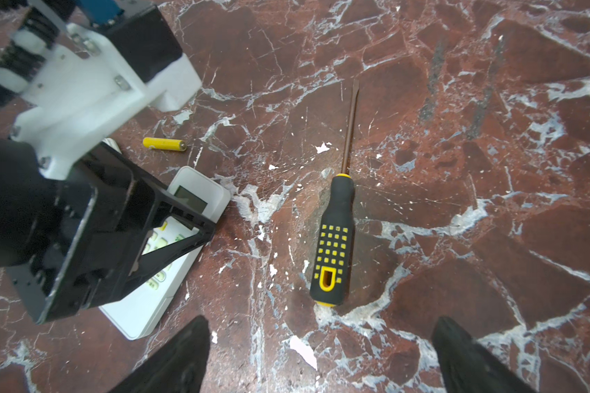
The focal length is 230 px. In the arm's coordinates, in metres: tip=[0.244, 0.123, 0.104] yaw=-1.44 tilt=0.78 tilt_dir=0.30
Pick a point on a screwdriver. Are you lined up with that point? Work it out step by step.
Screwdriver: at (328, 292)
Spot straight below the gripper: (333, 304)
Gap right in the image ≈ -0.003 m
Gap up in the image ≈ 0.007 m
Image right, in the arm's axes = (cos(yaw), sin(yaw)) = (cos(-1.44), sin(-1.44)) = (0.130, -0.991)
Image up, in the arm's axes = (-sin(yaw), cos(yaw)) = (0.991, 0.130)
Move = gap right · image right + gap up · image up = -0.003 · (0.130, -0.991) + 0.007 · (0.991, 0.130) = (0.007, 0.004) m
Goal = tip + move = (0.244, 0.123) + (0.007, 0.004) = (0.251, 0.127) m
Length of the move = √(0.007² + 0.004²) = 0.008 m
Lined up (within 0.02 m)? 0.008 < 0.02, so yes
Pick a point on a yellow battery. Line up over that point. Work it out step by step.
Yellow battery: at (150, 142)
Spot straight below the gripper: (333, 304)
Gap right in the image ≈ -0.183 m
Gap up in the image ≈ 0.138 m
Image right, in the arm's axes = (cos(yaw), sin(yaw)) = (cos(-1.44), sin(-1.44)) = (0.130, -0.991)
Image up, in the arm's axes = (-sin(yaw), cos(yaw)) = (0.991, 0.130)
Move = gap right · image right + gap up · image up = -0.183 · (0.130, -0.991) + 0.138 · (0.991, 0.130) = (0.113, 0.199) m
Goal = tip + move = (0.244, 0.123) + (0.113, 0.199) = (0.357, 0.322) m
Length of the move = √(0.113² + 0.199²) = 0.229 m
Lined up to begin with (within 0.02 m)? 0.229 ≥ 0.02, so no
